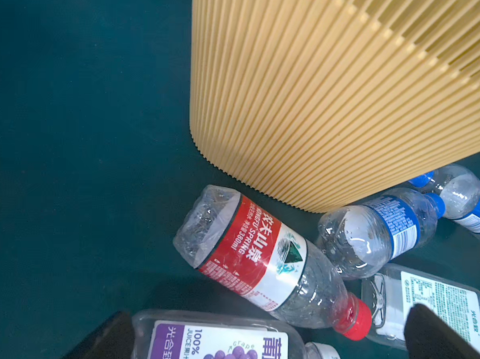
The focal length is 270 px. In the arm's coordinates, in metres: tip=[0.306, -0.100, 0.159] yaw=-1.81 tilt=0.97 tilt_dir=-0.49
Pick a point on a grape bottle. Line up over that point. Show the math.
Grape bottle: pixel (219, 351)
Where the gripper would land: (207, 316)
Error right in the picture ≈ 0.009 m
Error up in the picture ≈ -0.019 m
Picture right, in the arm's axes = (cos(yaw), sin(yaw)) = (cos(-1.81), sin(-1.81)) = (-0.237, -0.972)
Picture up, in the arm's axes = (-sin(yaw), cos(yaw)) = (0.972, -0.237)
Move = error right × picture right + error up × picture up = 0.009 × (-0.237, -0.972) + (-0.019) × (0.972, -0.237) = (-0.021, -0.004) m
New position = tip + move = (0.306, -0.100) + (-0.021, -0.004) = (0.285, -0.104) m
Length of the move = √((-0.021)² + (-0.004)²) = 0.021 m
Lined up before moving (within 0.02 m)? 0.021 ≥ 0.02, so no
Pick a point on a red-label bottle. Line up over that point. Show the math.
Red-label bottle: pixel (258, 255)
Where the gripper would land: (207, 316)
Error right in the picture ≈ 0.026 m
Error up in the picture ≈ 0.034 m
Picture right, in the arm's axes = (cos(yaw), sin(yaw)) = (cos(-1.81), sin(-1.81)) = (-0.237, -0.972)
Picture up, in the arm's axes = (-sin(yaw), cos(yaw)) = (0.972, -0.237)
Move = error right × picture right + error up × picture up = 0.026 × (-0.237, -0.972) + 0.034 × (0.972, -0.237) = (0.027, -0.033) m
New position = tip + move = (0.306, -0.100) + (0.027, -0.033) = (0.333, -0.133) m
Length of the move = √(0.027² + (-0.033)²) = 0.043 m
Lined up before moving (within 0.02 m)? 0.043 ≥ 0.02, so no
